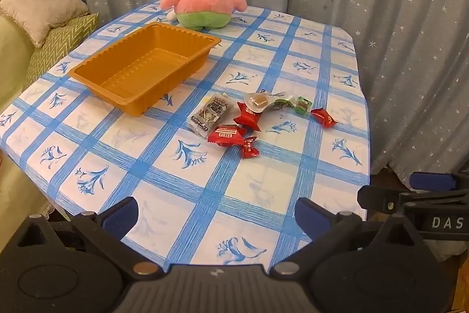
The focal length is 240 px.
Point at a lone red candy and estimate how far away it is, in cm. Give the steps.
Position in the image: (324, 118)
Edge pixels: (314, 108), (333, 127)
Span in pixels = sqrt((333 - 314)^2 + (127 - 108)^2) = 27 px
True span: about 4.7 cm
Depth = focal length * true span / span in pixels = 240 * 4.7 / 27 = 41.8 cm
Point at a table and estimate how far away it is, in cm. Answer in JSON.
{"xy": [255, 193], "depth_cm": 32.2}
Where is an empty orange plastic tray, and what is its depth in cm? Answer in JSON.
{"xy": [145, 65], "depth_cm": 53.4}
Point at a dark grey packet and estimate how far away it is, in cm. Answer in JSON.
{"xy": [211, 113], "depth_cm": 39.4}
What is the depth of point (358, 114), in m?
0.430
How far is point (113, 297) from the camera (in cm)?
4.5
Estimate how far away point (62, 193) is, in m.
0.313
